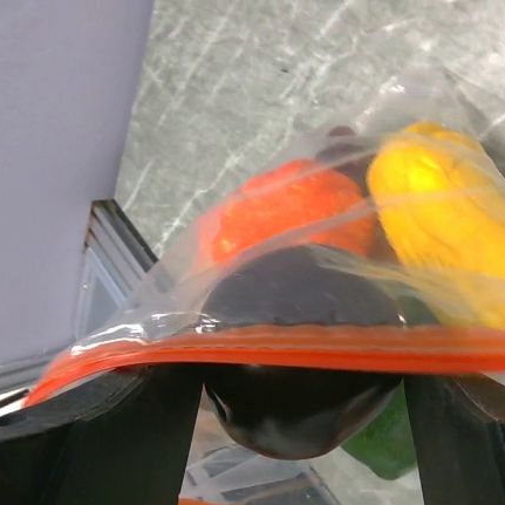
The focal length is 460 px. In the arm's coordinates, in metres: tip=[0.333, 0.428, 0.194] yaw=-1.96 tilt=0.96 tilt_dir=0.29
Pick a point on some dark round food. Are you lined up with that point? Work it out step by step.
Dark round food: at (285, 413)
Where the gripper would land if lowered straight down: (302, 335)
Gap right in the picture ≈ 0.017 m, after correcting for the viewing angle (in raw pixels, the point is left of the landing spot)
Gap up in the picture ≈ -0.012 m
Picture right, in the arm's axes = (cos(yaw), sin(yaw)) = (cos(-1.96), sin(-1.96)) = (-0.379, -0.925)
Picture up, in the arm's axes = (-sin(yaw), cos(yaw)) = (0.925, -0.379)
Move = gap right × picture right + gap up × picture up = 0.017 × (-0.379, -0.925) + (-0.012) × (0.925, -0.379) = (-0.018, -0.011) m
New position = tip + move = (0.333, 0.428) + (-0.018, -0.011) = (0.315, 0.417) m
Distance to move = √((-0.018)² + (-0.011)²) = 0.021 m
Lined up (within 0.02 m)? 0.021 ≥ 0.02, so no
